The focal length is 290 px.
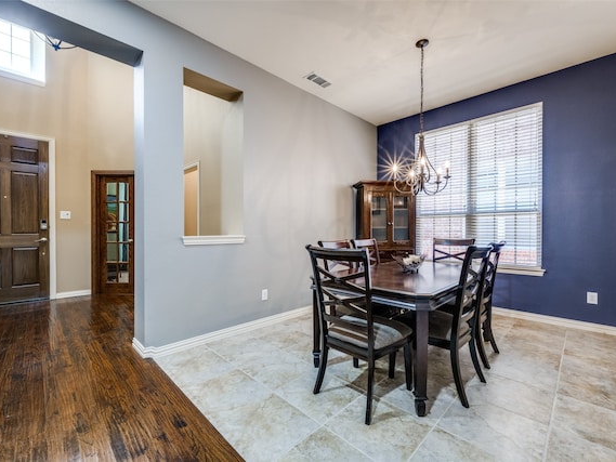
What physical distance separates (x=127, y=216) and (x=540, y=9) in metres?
5.72

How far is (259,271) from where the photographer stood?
3163mm

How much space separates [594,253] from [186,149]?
5.47 m

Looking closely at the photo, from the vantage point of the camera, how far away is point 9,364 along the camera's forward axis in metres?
2.22

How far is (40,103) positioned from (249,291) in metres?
4.25

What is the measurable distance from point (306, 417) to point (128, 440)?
3.04 feet

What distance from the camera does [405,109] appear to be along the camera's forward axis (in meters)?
4.30

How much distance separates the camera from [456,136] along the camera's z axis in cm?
405

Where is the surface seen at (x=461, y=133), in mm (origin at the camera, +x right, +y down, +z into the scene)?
(2144, -1356, 3995)

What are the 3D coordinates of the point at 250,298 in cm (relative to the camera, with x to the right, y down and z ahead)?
(-62, 73, 307)

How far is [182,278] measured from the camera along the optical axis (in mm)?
2548

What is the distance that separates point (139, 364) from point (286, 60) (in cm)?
319

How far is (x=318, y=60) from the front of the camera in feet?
10.0

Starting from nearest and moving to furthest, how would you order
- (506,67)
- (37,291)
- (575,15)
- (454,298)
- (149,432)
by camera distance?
1. (149,432)
2. (454,298)
3. (575,15)
4. (506,67)
5. (37,291)

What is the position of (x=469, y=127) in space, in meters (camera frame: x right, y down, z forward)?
(2.21, -1.42, 3.92)

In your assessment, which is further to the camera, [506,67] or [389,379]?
[506,67]

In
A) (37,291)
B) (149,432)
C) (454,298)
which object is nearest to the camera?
(149,432)

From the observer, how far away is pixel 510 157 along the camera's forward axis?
3.57m

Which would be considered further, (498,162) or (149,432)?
(498,162)

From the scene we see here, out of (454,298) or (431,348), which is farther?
(431,348)

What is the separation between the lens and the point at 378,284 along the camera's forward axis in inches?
73.5

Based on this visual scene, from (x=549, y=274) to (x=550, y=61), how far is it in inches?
91.8

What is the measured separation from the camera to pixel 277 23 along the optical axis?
8.24 feet
